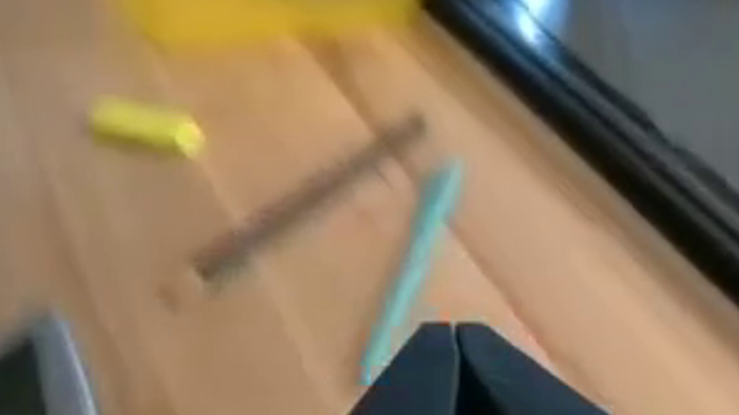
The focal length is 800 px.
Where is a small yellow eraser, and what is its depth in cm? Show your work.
Position in the image: (147, 127)
Endpoints: (89, 115), (203, 138)
Size in pixels = sqrt((203 - 89)**2 + (138 - 115)**2) = 116 px
True size ~ 5.3 cm
Depth = focal length * true size / size in pixels = 800 * 5.3 / 116 = 36.6 cm
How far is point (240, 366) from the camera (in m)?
0.278
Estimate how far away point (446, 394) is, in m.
0.081
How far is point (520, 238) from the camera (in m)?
0.356
